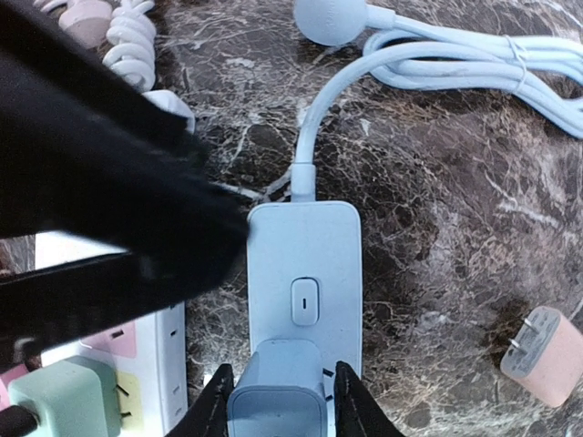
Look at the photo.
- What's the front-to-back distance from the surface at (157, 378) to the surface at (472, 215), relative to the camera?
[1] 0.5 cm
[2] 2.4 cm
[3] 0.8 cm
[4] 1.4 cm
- [2]
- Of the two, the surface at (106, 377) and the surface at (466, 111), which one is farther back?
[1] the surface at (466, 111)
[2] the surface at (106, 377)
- [1]
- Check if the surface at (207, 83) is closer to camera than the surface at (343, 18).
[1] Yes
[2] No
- [2]
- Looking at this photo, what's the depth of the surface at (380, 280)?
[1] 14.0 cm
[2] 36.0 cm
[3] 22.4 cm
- [1]
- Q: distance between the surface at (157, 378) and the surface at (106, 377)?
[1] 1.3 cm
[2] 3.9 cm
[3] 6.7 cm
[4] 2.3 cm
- [4]
